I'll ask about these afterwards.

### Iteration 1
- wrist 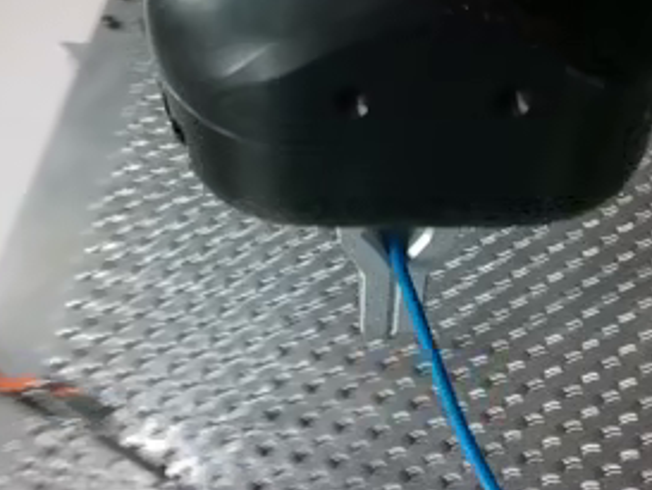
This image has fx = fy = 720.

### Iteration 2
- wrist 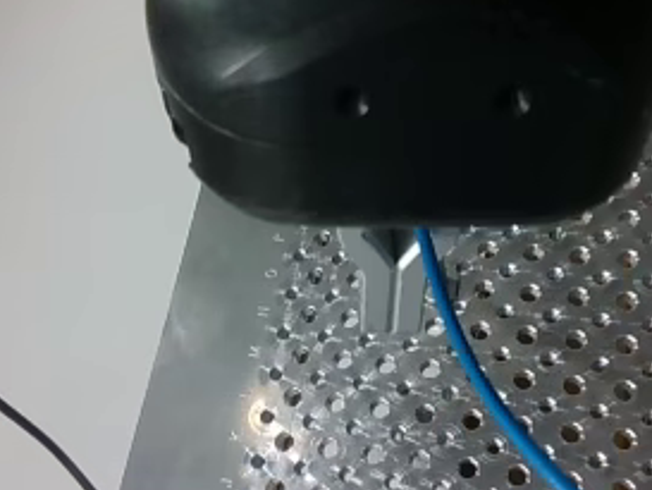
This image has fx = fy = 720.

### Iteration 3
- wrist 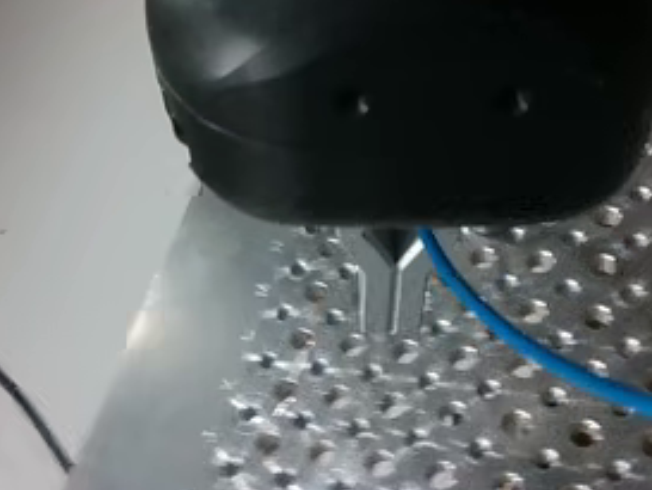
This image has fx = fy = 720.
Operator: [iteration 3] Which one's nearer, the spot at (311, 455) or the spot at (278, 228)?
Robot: spot at (311, 455)
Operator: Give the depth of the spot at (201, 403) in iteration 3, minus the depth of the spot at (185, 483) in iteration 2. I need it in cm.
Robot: -5.7
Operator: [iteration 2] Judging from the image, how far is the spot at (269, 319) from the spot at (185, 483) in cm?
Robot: 8.3
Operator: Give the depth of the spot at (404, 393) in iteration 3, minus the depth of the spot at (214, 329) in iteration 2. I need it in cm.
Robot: -10.6
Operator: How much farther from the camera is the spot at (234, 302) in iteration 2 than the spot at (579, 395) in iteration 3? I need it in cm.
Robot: 12.7
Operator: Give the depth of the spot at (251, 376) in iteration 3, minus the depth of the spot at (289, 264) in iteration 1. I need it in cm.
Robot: -18.6
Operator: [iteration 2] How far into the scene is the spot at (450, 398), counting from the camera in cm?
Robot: 31.4
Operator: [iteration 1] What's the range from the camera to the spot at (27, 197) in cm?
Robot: 48.8
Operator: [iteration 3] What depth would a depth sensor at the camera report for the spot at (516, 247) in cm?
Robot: 26.0
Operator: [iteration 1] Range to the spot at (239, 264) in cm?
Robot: 45.1
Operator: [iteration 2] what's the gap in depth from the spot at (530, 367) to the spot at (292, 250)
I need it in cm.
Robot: 4.9
